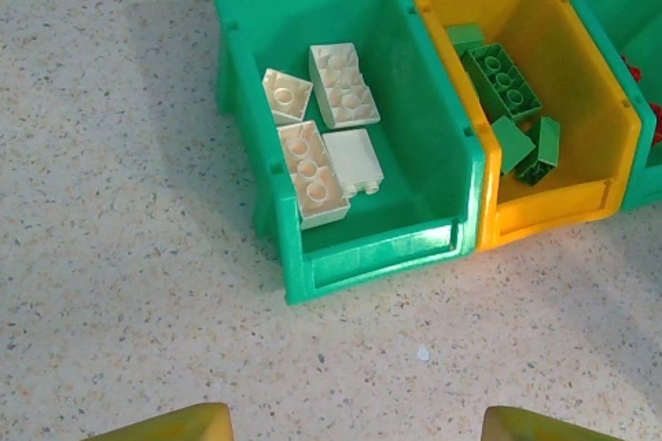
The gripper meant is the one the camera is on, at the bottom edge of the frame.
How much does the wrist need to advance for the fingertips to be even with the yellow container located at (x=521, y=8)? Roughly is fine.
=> 14in
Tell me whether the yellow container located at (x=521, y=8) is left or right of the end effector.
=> Right
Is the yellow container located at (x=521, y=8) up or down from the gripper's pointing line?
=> Up
